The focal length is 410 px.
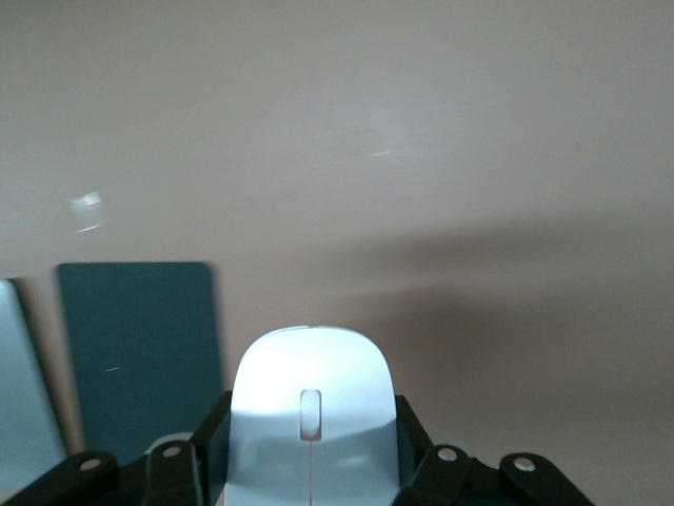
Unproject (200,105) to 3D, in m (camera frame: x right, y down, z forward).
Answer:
(-0.111, -0.121, 0.324)

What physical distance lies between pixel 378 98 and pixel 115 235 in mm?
253

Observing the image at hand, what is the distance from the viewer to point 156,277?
0.357m

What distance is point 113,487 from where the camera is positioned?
104mm

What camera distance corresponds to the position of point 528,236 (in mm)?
297

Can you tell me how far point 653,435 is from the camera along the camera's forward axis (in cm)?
30.5

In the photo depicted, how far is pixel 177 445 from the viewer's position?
0.377 feet

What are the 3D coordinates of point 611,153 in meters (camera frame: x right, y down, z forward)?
(0.186, -0.072, 0.278)

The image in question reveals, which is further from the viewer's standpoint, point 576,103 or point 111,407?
point 111,407

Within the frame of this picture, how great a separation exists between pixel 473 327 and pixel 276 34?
26.8cm

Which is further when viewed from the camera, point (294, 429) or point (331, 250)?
point (331, 250)

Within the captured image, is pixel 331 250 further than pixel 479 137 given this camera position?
Yes

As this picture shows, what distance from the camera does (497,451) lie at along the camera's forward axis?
0.329 meters

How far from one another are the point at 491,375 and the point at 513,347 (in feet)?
0.094

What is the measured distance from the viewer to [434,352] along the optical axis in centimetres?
32.4

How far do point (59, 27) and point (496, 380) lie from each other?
455 mm

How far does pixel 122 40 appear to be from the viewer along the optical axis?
326 mm

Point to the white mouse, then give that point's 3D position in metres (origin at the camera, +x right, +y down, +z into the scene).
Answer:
(312, 364), at (-0.010, 0.037, 0.140)
